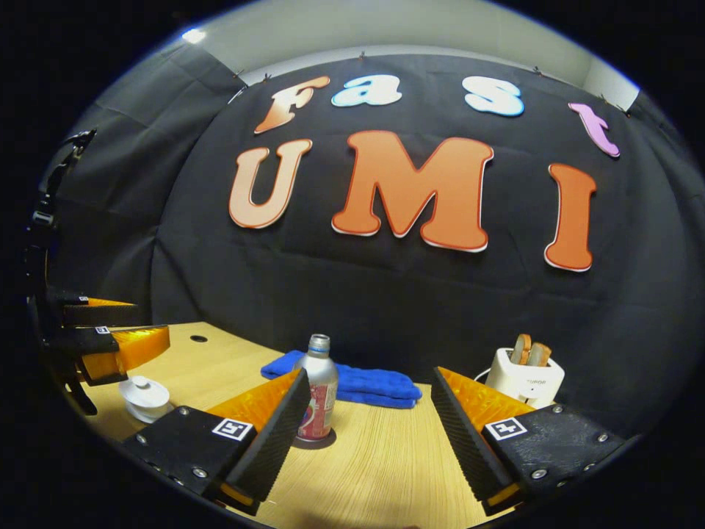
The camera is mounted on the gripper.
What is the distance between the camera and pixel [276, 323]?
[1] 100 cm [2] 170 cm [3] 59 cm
3
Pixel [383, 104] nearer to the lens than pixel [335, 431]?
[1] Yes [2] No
2
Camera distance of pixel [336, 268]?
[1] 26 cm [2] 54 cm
2
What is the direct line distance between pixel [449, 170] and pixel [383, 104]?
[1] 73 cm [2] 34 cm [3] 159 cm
2
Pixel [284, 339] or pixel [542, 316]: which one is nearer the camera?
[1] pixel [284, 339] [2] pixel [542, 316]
2
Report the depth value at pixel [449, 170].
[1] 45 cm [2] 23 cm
1
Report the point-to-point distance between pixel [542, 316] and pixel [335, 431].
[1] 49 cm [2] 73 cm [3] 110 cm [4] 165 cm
1
